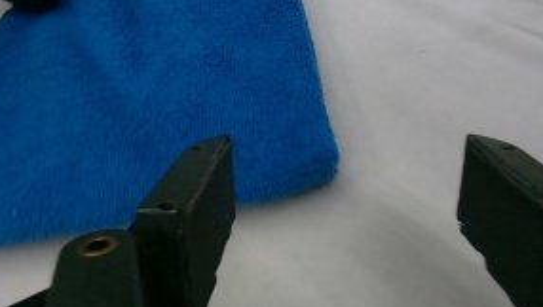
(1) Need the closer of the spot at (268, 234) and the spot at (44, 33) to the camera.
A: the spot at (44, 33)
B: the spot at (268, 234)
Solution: B
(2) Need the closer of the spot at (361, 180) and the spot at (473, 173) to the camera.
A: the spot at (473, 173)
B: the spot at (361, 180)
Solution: A
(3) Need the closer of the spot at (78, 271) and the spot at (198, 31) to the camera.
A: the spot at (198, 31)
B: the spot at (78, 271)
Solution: B
